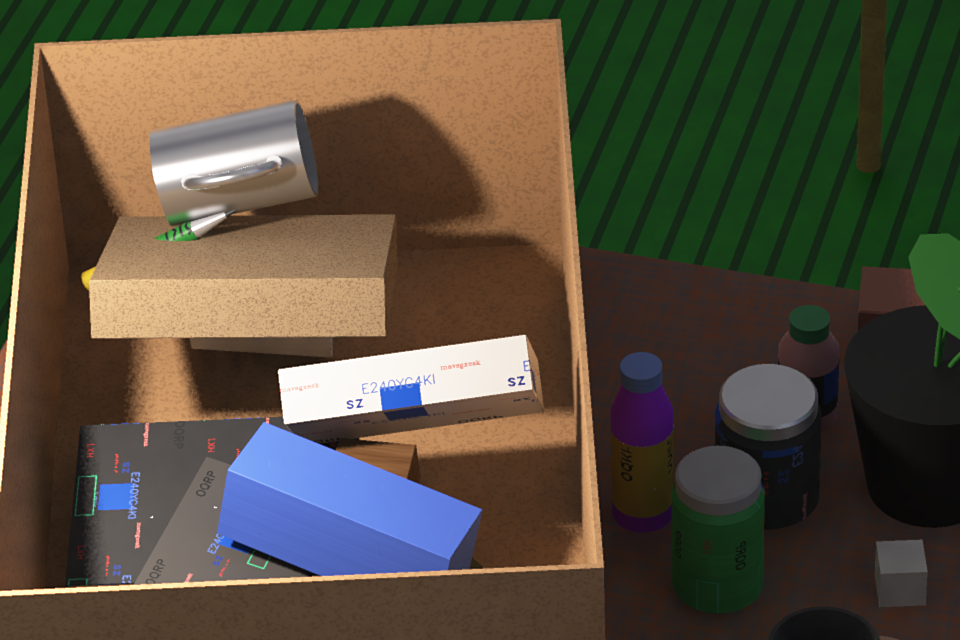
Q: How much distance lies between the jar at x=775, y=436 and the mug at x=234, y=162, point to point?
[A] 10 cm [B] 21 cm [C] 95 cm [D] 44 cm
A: D
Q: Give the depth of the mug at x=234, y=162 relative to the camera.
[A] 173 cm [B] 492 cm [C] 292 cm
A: C
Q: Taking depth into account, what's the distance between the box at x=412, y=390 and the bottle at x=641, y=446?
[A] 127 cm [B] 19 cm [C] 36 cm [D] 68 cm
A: B
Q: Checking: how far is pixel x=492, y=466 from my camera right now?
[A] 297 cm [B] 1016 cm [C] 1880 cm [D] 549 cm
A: A
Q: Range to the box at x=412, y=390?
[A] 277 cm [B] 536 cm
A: A
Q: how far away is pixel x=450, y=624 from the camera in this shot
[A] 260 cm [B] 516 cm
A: A
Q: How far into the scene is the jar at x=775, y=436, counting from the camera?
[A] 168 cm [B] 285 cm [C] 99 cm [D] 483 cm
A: B
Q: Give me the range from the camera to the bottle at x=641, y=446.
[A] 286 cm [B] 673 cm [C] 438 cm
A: A
